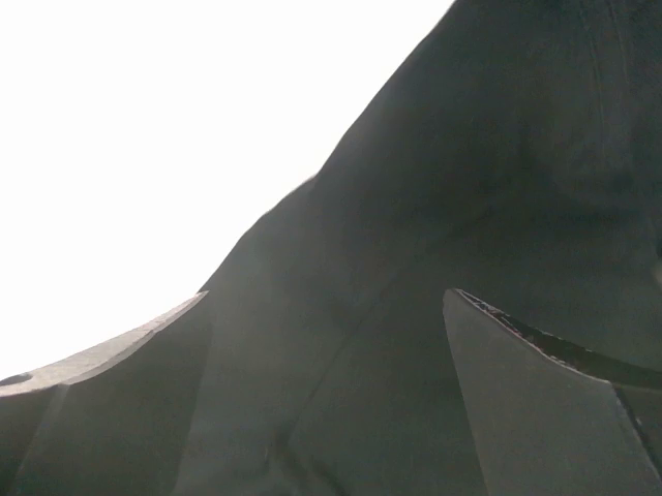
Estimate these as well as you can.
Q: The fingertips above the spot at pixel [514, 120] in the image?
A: No
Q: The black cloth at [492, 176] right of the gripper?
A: Yes
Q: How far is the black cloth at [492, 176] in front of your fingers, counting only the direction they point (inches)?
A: 1.7 inches
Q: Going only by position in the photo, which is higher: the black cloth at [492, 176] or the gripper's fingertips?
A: The black cloth at [492, 176]
